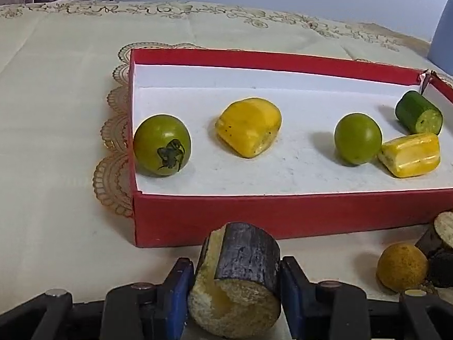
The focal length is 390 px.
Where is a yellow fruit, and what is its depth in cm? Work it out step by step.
Location: (249, 125)
Edge pixels: (229, 105), (272, 143)
Apparent size = sqrt((272 - 229)^2 + (143 - 105)^2) = 57 px
Actual size ≈ 3.9 cm
Depth = focal length * actual size / apparent size = 390 * 3.9 / 57 = 26.7 cm
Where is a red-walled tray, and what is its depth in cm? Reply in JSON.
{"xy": [304, 167], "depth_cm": 26.0}
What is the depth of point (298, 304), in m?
0.104
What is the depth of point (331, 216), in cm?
19.9
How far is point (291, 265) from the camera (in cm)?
12.8
